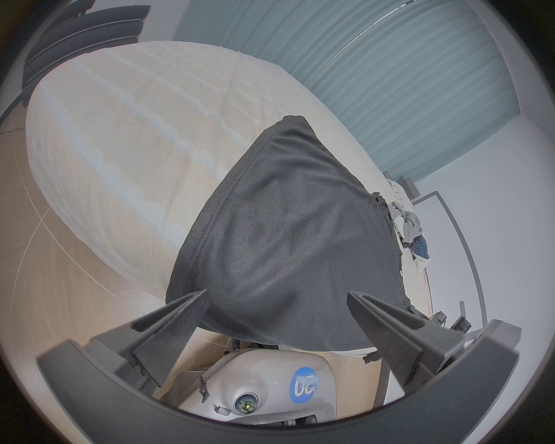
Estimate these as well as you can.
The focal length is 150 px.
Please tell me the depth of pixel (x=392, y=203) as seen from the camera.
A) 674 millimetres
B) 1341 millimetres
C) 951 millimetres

A

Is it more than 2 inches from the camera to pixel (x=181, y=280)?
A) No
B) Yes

B

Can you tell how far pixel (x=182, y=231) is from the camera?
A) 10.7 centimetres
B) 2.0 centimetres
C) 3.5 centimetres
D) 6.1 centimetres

A

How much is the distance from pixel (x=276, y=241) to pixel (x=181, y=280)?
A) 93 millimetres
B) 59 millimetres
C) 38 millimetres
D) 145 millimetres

A

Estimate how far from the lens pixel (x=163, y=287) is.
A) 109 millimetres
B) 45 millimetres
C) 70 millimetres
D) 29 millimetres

A

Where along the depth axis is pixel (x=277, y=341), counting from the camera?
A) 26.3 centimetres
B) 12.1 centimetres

B

